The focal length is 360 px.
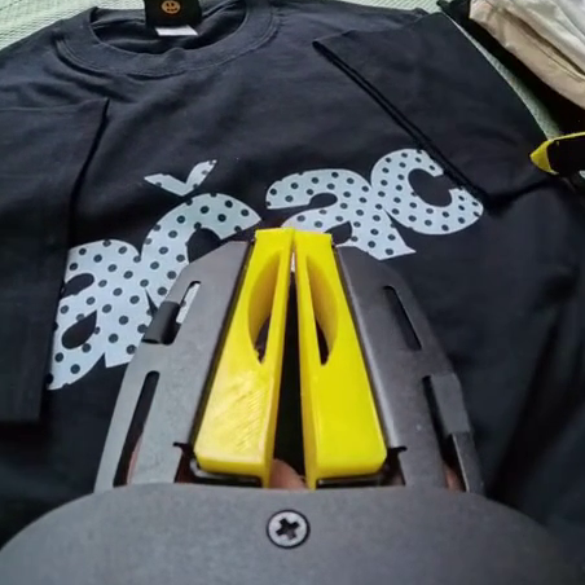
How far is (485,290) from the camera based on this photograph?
191 millimetres

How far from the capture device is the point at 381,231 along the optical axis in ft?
0.683

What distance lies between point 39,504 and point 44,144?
211 mm

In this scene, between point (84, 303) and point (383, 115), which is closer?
point (84, 303)

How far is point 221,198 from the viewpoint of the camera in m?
0.206

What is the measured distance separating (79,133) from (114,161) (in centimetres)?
3.8

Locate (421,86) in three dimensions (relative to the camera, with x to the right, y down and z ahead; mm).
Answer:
(113, -177, 271)

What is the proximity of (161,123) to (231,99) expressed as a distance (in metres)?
0.056

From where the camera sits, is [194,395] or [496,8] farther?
[496,8]

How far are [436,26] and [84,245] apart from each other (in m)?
0.410

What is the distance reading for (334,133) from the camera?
23.8cm

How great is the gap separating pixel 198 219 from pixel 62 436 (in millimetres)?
133

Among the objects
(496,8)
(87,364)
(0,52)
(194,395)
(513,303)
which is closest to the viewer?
(194,395)

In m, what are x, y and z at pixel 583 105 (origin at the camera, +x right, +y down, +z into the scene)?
(0.266, -0.162, 0.237)

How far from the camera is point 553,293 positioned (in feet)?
0.645

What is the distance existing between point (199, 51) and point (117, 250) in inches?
7.74

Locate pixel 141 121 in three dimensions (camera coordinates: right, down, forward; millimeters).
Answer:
(-104, -114, 218)

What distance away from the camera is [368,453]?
0.219 ft

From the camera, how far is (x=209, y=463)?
0.065 meters

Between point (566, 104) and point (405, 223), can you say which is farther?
point (566, 104)

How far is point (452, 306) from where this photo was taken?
0.185 metres

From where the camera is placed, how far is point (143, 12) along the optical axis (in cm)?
26.9

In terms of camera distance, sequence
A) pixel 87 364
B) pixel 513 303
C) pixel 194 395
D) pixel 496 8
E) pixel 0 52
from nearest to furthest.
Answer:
pixel 194 395 → pixel 87 364 → pixel 513 303 → pixel 0 52 → pixel 496 8
